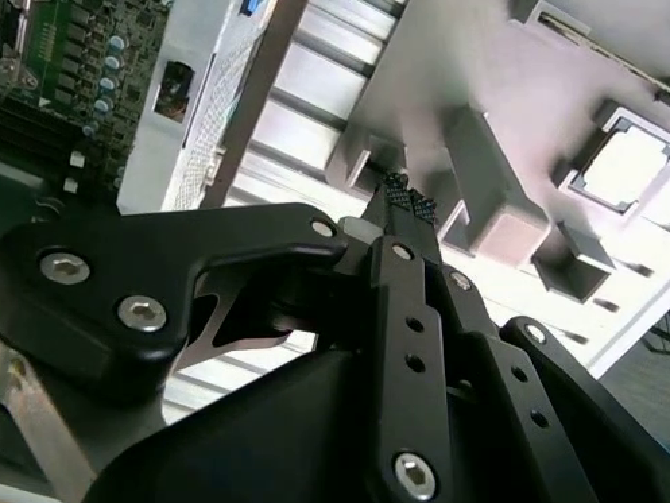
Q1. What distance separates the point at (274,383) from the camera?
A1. Looks like 7.8 cm.

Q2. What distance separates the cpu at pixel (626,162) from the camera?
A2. Looks like 33.9 cm.

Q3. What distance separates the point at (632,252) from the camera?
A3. Looks like 40.1 cm.

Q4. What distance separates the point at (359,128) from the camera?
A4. Looks like 35.3 cm.

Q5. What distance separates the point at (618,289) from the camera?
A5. Looks like 42.0 cm.

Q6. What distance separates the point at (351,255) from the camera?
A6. Looks like 12.0 cm.

